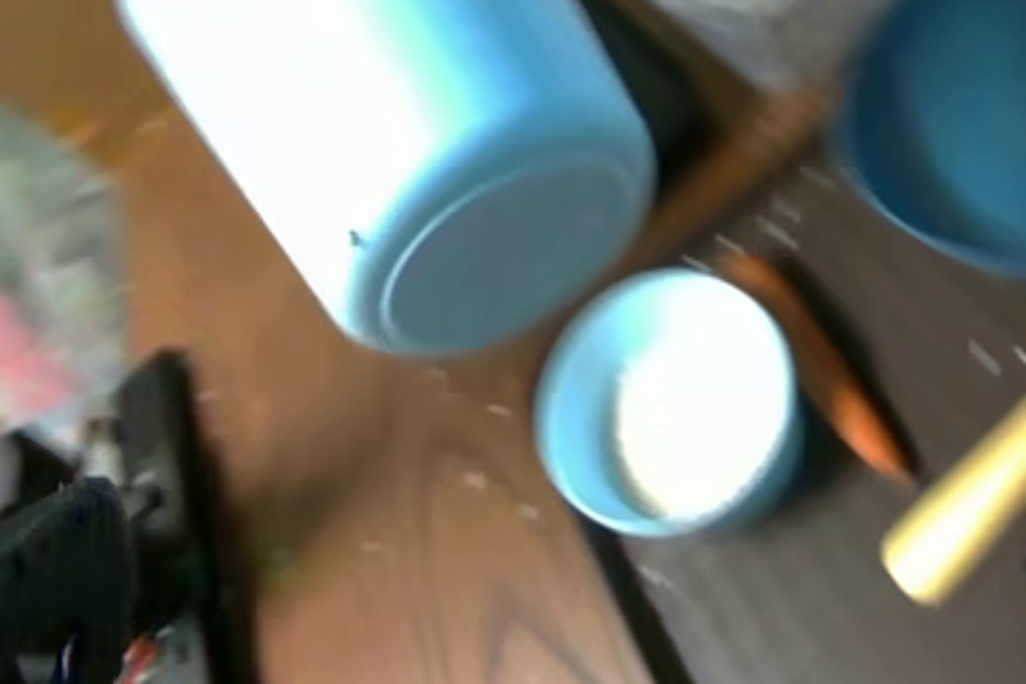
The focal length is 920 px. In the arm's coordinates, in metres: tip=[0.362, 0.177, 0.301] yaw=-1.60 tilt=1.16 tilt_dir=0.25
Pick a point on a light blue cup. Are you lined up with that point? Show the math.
Light blue cup: pixel (676, 309)
Spot straight below the gripper: below the picture
Gap right in the picture ≈ -0.103 m
Gap up in the picture ≈ 0.201 m
Picture right, in the arm's axes = (cos(yaw), sin(yaw)) = (cos(-1.60), sin(-1.60)) = (-0.029, -1.000)
Picture up, in the arm's axes = (-sin(yaw), cos(yaw)) = (1.000, -0.029)
Move = gap right · picture right + gap up · picture up = -0.103 · (-0.029, -1.000) + 0.201 · (1.000, -0.029) = (0.204, 0.097) m
Goal = tip + move = (0.362, 0.177) + (0.204, 0.097) = (0.566, 0.274) m
Length of the move = √(0.204² + 0.097²) = 0.226 m
Lined up (within 0.02 m)? 0.226 ≥ 0.02, so no
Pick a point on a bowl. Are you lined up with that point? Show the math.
Bowl: pixel (671, 419)
Spot straight below the gripper: below the picture
Gap right in the picture ≈ -0.123 m
Gap up in the picture ≈ 0.160 m
Picture right, in the arm's axes = (cos(yaw), sin(yaw)) = (cos(-1.60), sin(-1.60)) = (-0.029, -1.000)
Picture up, in the arm's axes = (-sin(yaw), cos(yaw)) = (1.000, -0.029)
Move = gap right · picture right + gap up · picture up = -0.123 · (-0.029, -1.000) + 0.160 · (1.000, -0.029) = (0.164, 0.118) m
Goal = tip + move = (0.362, 0.177) + (0.164, 0.118) = (0.526, 0.295) m
Length of the move = √(0.164² + 0.118²) = 0.202 m
Lined up (within 0.02 m)? 0.202 ≥ 0.02, so no
